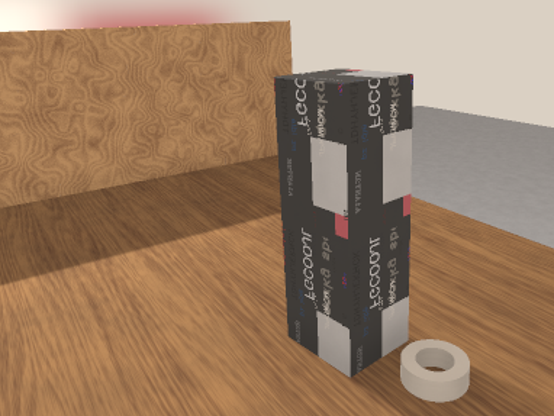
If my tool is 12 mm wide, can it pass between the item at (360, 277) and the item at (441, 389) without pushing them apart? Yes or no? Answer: Yes
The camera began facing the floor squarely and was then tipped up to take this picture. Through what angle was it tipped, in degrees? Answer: 70
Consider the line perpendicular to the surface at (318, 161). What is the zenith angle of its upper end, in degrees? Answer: 90
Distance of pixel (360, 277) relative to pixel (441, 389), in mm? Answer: 105
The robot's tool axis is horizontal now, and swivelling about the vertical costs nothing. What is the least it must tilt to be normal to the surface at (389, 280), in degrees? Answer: 0
